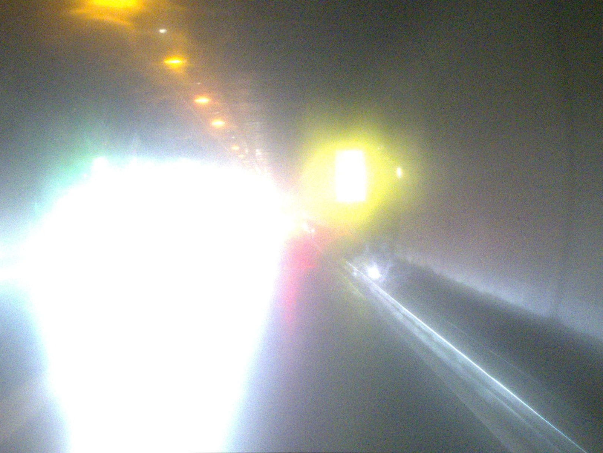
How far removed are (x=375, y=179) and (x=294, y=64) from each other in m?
8.03

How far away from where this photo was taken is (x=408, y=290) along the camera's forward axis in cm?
7411

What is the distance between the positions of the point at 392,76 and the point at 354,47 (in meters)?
2.72

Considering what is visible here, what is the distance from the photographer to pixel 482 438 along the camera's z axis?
8.57 metres

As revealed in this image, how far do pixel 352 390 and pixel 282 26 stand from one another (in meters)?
21.0

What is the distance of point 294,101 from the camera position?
243 feet

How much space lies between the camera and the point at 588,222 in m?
13.8

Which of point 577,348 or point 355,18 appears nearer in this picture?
point 577,348

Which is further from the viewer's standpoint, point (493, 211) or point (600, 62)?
point (493, 211)

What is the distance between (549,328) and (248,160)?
60.4m

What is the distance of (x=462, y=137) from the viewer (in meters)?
73.7

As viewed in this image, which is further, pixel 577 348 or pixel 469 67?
pixel 469 67

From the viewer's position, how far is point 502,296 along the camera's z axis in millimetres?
18183

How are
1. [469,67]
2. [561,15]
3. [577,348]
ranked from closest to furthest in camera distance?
1. [577,348]
2. [561,15]
3. [469,67]

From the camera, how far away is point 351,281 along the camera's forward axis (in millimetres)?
74231

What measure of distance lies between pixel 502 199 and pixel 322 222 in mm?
10343

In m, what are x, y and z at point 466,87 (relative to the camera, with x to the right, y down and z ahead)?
(9.35, -7.82, 73.46)

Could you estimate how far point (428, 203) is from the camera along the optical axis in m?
74.0

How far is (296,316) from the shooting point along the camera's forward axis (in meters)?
74.1

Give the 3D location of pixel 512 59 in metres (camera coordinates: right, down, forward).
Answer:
(2.86, -2.24, 17.48)

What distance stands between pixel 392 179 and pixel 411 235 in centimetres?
342

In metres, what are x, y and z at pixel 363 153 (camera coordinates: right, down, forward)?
(3.54, -4.15, 74.17)

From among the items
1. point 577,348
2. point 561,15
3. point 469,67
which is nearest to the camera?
point 577,348
